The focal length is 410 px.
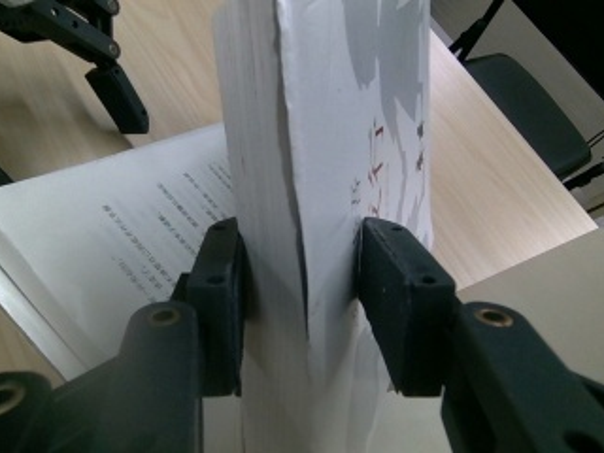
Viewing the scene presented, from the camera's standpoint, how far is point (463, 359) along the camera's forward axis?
2.73 inches

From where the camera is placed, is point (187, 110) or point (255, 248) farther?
point (187, 110)

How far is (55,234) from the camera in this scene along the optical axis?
14.9 cm

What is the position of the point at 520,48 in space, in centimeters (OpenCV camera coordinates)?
(74.1, -61.0, 145.4)

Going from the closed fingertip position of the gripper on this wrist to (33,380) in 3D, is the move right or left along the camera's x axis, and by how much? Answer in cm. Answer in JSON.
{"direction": "left", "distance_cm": 3.7}

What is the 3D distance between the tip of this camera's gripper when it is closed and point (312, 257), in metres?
0.029

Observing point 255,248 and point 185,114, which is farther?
point 185,114

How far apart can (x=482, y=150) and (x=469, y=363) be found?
0.402 m

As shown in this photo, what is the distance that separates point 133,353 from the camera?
0.058 m

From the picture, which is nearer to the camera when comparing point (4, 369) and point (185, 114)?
point (4, 369)

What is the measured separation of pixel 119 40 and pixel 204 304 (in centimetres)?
27.3

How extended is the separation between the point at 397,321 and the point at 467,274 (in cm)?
26.9

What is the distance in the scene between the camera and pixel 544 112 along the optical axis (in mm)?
1083

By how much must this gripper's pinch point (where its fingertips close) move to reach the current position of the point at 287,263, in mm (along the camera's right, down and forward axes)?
(-3, 1, -28)

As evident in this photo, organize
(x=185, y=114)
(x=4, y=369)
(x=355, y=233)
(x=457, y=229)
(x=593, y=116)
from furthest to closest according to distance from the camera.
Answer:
(x=593, y=116)
(x=457, y=229)
(x=185, y=114)
(x=4, y=369)
(x=355, y=233)

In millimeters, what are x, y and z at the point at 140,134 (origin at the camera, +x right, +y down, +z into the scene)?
(-101, -57, 249)

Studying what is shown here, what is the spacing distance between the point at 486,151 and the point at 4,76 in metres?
0.410

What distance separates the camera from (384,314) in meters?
0.088

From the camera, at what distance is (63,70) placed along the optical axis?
9.62 inches

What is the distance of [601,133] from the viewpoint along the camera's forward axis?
1386 mm

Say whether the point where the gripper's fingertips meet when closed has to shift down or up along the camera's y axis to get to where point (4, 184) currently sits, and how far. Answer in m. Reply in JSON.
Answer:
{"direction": "up", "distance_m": 0.024}

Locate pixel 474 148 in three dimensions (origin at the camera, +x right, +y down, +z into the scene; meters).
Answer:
(0.170, -0.078, 0.420)

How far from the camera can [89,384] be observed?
0.200 feet

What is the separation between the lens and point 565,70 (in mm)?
1401

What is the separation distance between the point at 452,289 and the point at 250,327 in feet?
0.153

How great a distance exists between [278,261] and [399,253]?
2.5 centimetres

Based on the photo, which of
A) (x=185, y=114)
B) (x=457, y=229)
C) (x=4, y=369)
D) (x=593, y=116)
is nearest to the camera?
(x=4, y=369)
